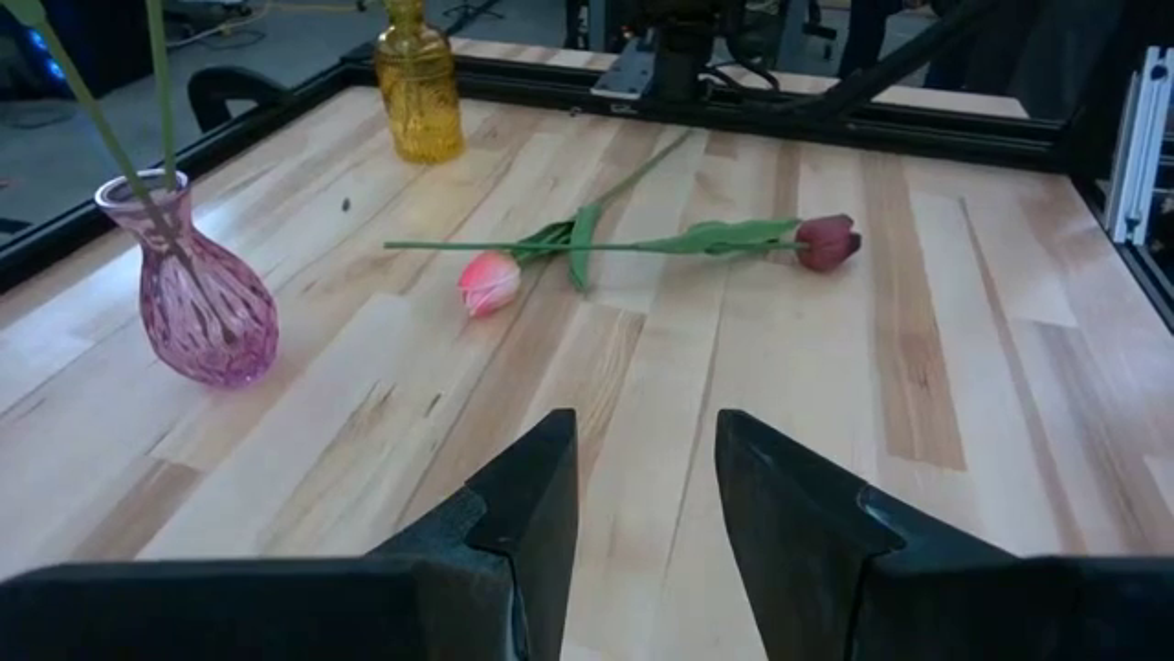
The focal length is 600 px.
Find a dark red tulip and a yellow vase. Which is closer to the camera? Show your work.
Dark red tulip: at (830, 237), depth: about 39.9 cm
Yellow vase: at (413, 54), depth: about 47.5 cm
Depths: 39.9 < 47.5
Closer to the camera: dark red tulip
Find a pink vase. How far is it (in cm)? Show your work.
Pixel: (206, 302)
Edges: (154, 172), (236, 386)
Size in the image = sqrt((236 - 154)^2 + (386 - 172)^2) = 229 px
True size: about 11.2 cm
Distance = focal length * true size / size in the image = 600 * 11.2 / 229 = 29.3 cm
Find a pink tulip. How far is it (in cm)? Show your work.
Pixel: (490, 278)
Edges: (463, 294), (517, 267)
Size in the image = sqrt((517 - 463)^2 + (294 - 267)^2) = 60 px
True size: about 3.8 cm
Distance = focal length * true size / size in the image = 600 * 3.8 / 60 = 38.0 cm
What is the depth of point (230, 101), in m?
0.589
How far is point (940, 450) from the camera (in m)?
0.300
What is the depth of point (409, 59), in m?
0.476
